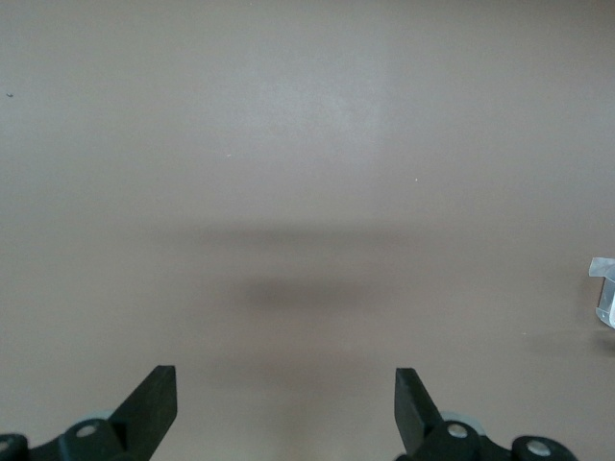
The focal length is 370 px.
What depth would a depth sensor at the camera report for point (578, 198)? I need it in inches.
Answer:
By my estimate, point (578, 198) is 22 inches from the camera.
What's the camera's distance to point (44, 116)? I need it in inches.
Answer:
Point (44, 116) has a depth from the camera of 21 inches.
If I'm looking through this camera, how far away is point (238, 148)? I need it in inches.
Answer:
Measured from the camera, point (238, 148) is 21 inches away.
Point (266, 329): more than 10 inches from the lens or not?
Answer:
Yep
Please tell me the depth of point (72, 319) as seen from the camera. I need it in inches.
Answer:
In this image, the depth of point (72, 319) is roughly 23 inches.
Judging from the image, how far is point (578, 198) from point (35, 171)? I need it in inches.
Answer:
The straight-line distance between point (578, 198) and point (35, 171) is 32 inches.
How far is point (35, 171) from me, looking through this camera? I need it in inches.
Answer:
The distance between the lens and point (35, 171) is 21 inches.
